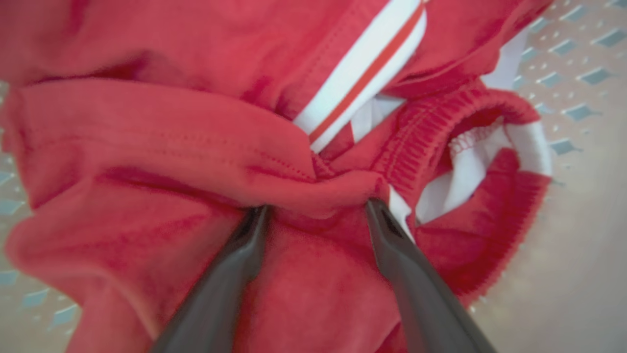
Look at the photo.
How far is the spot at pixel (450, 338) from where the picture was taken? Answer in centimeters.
5.4
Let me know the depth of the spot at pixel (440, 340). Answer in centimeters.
5.6
